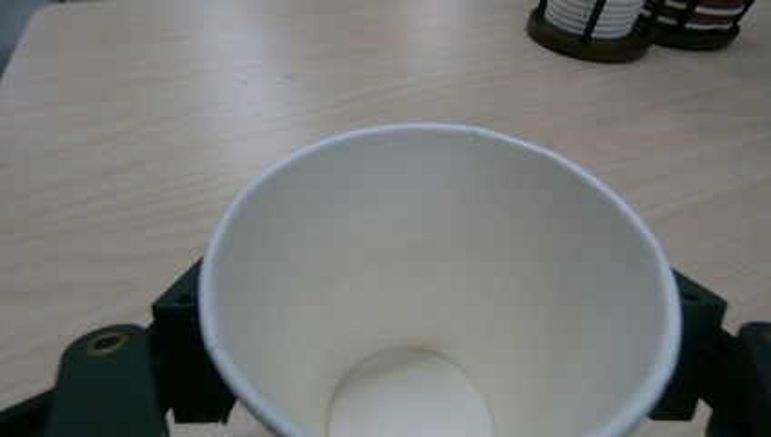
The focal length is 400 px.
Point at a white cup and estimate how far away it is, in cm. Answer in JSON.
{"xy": [440, 292], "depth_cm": 11.0}
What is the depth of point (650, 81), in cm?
31.1
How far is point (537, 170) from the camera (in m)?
0.086
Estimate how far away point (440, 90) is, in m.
0.282
